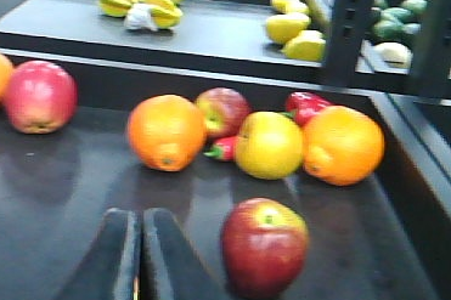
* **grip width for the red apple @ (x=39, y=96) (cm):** 9.4
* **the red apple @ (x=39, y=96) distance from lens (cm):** 77.4
